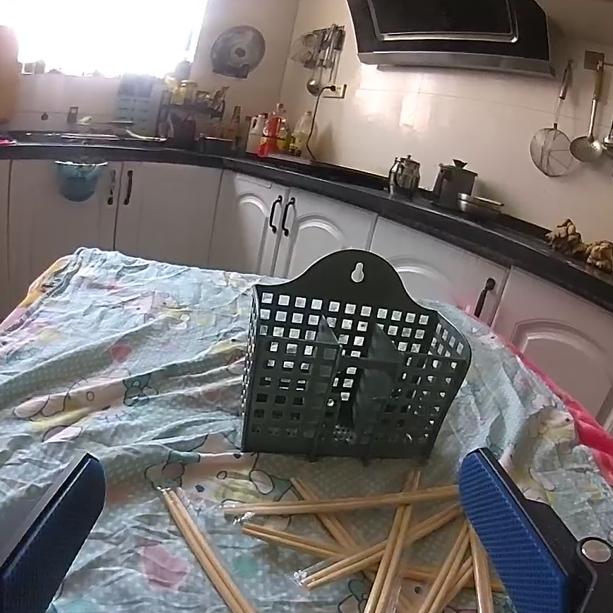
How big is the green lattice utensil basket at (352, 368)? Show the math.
True span ≈ 17.5 cm
Edges: (348, 456), (369, 252)
Apparent span = √((369 − 348)² + (456 − 252)²) = 205 px
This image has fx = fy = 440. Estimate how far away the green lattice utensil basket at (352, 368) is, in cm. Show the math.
Distance from the camera = focal length × true span ÷ apparent span = 440 × 17.5 ÷ 205 = 37.6 cm
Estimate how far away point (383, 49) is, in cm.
145.7
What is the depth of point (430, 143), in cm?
147.2
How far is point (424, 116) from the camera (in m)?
1.474
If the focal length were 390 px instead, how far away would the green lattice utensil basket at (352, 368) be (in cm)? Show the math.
Distance from the camera = focal length × true span ÷ apparent span = 390 × 17.5 ÷ 205 = 33.3 cm
